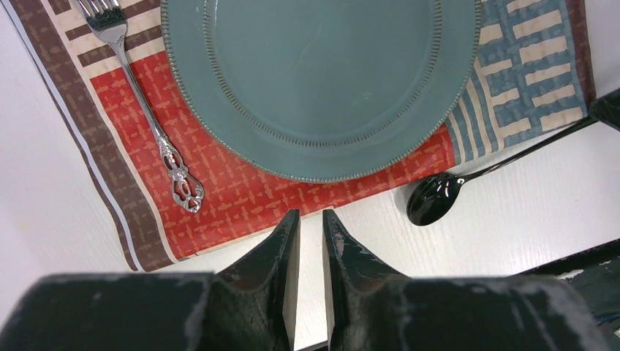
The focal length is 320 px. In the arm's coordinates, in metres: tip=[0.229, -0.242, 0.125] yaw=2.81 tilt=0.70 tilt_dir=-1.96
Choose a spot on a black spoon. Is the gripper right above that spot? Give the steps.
Black spoon: at (436, 193)
Spot straight below the gripper: (306, 178)
Gap right in the image ~ 0.105 m
Gap up in the image ~ -0.014 m
Image right, in the arm's axes = (cos(yaw), sin(yaw)) = (cos(2.81), sin(2.81)) = (-0.946, 0.326)
Image up, in the arm's axes = (-sin(yaw), cos(yaw)) = (-0.326, -0.946)
Move = gap right * image right + gap up * image up = 0.105 * (-0.946, 0.326) + (-0.014) * (-0.326, -0.946) = (-0.095, 0.047) m
Target = tip + move = (0.229, -0.242) + (-0.095, 0.047) = (0.134, -0.195) m
Distance to move = sqrt((-0.095)**2 + 0.047**2) = 0.106 m
Lined up (within 0.02 m)? 0.106 >= 0.02, so no
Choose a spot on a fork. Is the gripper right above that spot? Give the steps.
Fork: at (110, 14)
Spot straight below the gripper: (306, 178)
Gap right in the image ~ -0.140 m
Gap up in the image ~ 0.120 m
Image right, in the arm's axes = (cos(yaw), sin(yaw)) = (cos(2.81), sin(2.81)) = (-0.946, 0.326)
Image up, in the arm's axes = (-sin(yaw), cos(yaw)) = (-0.326, -0.946)
Move = gap right * image right + gap up * image up = -0.140 * (-0.946, 0.326) + 0.120 * (-0.326, -0.946) = (0.093, -0.159) m
Target = tip + move = (0.229, -0.242) + (0.093, -0.159) = (0.322, -0.401) m
Distance to move = sqrt(0.093**2 + (-0.159)**2) = 0.184 m
Lined up (within 0.02 m)? 0.184 >= 0.02, so no
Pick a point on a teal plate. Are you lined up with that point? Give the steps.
Teal plate: at (322, 82)
Spot straight below the gripper: (306, 178)
Gap right in the image ~ 0.013 m
Gap up in the image ~ 0.072 m
Image right, in the arm's axes = (cos(yaw), sin(yaw)) = (cos(2.81), sin(2.81)) = (-0.946, 0.326)
Image up, in the arm's axes = (-sin(yaw), cos(yaw)) = (-0.326, -0.946)
Move = gap right * image right + gap up * image up = 0.013 * (-0.946, 0.326) + 0.072 * (-0.326, -0.946) = (-0.036, -0.064) m
Target = tip + move = (0.229, -0.242) + (-0.036, -0.064) = (0.193, -0.306) m
Distance to move = sqrt((-0.036)**2 + (-0.064)**2) = 0.073 m
Lined up (within 0.02 m)? 0.073 >= 0.02, so no
